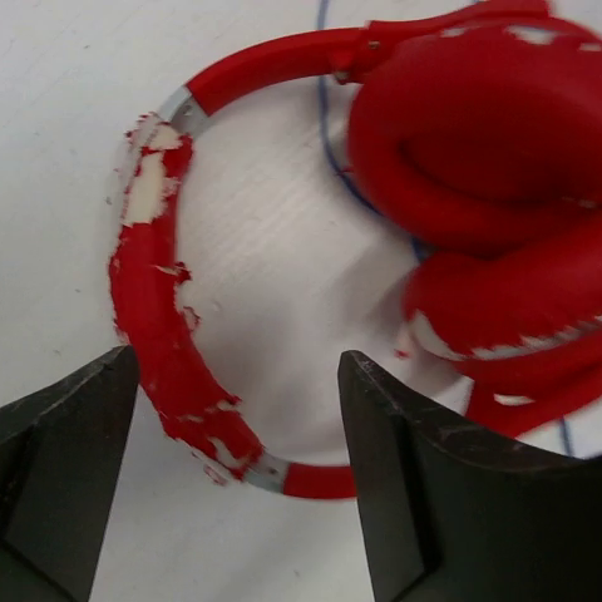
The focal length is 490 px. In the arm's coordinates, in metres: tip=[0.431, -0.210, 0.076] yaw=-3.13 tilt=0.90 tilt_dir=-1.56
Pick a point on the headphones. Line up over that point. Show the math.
Headphones: pixel (507, 137)
Going straight down, the gripper lands at: (242, 347)
Gap right in the picture ≈ 0.076 m
Gap up in the picture ≈ 0.063 m
Picture right, in the arm's axes = (cos(yaw), sin(yaw)) = (cos(-3.13), sin(-3.13)) = (-1.000, -0.012)
Picture up, in the arm's axes = (-sin(yaw), cos(yaw)) = (0.012, -1.000)
Move = gap right × picture right + gap up × picture up = 0.076 × (-1.000, -0.012) + 0.063 × (0.012, -1.000) = (-0.075, -0.064) m
New position = tip + move = (0.431, -0.210) + (-0.075, -0.064) = (0.356, -0.274) m
Length of the move = √((-0.075)² + (-0.064)²) = 0.099 m
Lined up before moving (within 0.02 m)? 0.099 ≥ 0.02, so no
